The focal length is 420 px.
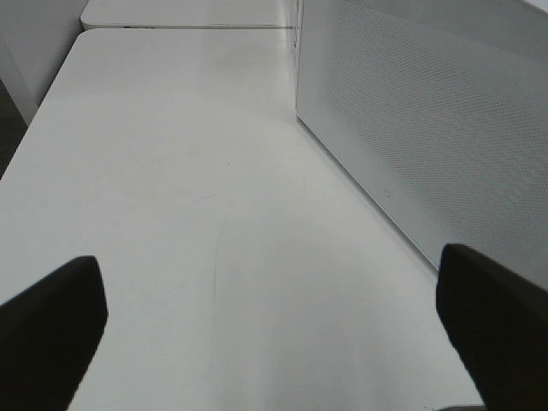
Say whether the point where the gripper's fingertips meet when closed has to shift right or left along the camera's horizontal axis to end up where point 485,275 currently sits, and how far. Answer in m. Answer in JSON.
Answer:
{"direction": "right", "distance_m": 0.049}

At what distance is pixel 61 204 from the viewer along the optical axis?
47.9cm

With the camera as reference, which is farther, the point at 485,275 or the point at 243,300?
the point at 243,300

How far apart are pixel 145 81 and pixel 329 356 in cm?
48.5

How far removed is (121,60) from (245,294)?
1.575 feet

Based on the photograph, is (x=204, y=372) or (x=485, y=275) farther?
(x=204, y=372)

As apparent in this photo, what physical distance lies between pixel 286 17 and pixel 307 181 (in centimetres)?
43.0

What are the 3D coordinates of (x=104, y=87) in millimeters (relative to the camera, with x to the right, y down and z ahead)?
(-252, -149, 640)

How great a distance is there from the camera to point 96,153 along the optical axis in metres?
0.54

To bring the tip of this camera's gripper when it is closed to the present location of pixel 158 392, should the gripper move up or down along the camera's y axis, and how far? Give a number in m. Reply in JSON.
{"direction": "down", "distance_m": 0.133}

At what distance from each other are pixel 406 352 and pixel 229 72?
0.48 metres

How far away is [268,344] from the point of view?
36.7cm

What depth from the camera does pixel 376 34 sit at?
0.38m

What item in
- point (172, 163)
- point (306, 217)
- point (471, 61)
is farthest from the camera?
point (172, 163)

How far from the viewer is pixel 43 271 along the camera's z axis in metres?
0.42

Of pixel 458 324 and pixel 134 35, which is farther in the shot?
pixel 134 35

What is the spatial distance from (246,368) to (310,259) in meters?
0.12

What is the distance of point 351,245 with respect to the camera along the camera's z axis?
437mm

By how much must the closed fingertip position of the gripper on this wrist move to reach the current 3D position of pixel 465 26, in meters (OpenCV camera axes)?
(0.131, -0.140, 0.169)

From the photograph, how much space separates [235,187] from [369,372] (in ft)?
0.80

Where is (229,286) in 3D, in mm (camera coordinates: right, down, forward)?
(-42, 95, 405)

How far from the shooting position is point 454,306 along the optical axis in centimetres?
11.4

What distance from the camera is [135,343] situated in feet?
1.21

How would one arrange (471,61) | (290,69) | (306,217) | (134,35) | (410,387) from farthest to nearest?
(134,35) → (290,69) → (306,217) → (410,387) → (471,61)

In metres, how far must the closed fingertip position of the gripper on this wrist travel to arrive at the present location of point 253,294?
0.29

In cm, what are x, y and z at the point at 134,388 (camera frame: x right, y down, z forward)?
(-11.1, 16.2, 34.3)

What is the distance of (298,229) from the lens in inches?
17.77
